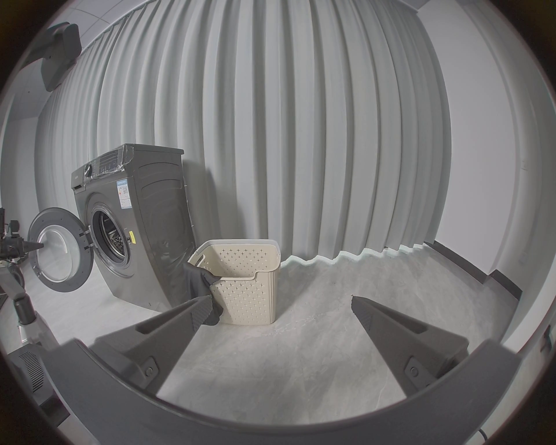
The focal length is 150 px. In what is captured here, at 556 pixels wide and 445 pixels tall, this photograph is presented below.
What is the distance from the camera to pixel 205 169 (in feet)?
3.078

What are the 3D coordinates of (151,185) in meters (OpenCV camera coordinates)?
(-0.542, -0.156, 0.514)

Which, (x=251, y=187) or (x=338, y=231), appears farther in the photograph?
(x=338, y=231)

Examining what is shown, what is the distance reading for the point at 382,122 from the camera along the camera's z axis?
0.787 m

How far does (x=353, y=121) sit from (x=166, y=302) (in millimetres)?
1521

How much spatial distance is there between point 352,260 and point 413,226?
2.174ft

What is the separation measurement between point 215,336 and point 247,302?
0.851ft

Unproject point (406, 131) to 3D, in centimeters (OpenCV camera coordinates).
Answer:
(92.7, -66.4, 78.3)

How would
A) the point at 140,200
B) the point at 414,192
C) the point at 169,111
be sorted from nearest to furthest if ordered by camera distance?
the point at 140,200
the point at 169,111
the point at 414,192

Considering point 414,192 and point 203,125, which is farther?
point 414,192

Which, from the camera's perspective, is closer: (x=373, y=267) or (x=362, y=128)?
(x=362, y=128)

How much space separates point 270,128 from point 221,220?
671mm

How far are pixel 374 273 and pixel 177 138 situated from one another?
67.52 inches

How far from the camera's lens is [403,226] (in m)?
1.059

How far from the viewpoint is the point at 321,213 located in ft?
3.432

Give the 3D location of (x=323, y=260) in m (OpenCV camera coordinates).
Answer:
(0.363, 0.312, 1.165)

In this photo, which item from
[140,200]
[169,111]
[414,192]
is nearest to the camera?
[140,200]

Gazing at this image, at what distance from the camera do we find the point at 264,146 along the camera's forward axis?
2.911ft

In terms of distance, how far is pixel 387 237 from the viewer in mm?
1149

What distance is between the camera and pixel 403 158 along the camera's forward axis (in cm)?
86.8

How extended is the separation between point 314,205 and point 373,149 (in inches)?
22.39

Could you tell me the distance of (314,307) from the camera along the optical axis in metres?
0.744

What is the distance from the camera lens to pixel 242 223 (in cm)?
108.1
